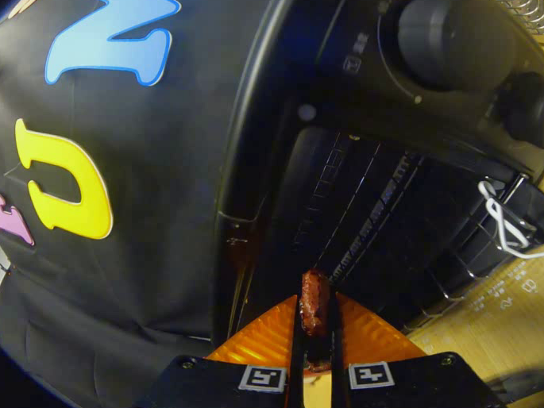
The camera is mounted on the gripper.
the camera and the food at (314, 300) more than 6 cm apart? yes
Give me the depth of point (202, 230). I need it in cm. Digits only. 51.8
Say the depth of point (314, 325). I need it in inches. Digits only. 3.8
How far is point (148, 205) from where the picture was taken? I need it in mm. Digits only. 475
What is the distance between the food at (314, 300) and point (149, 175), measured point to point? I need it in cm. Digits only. 42.8
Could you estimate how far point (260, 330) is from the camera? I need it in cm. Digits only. 10.1
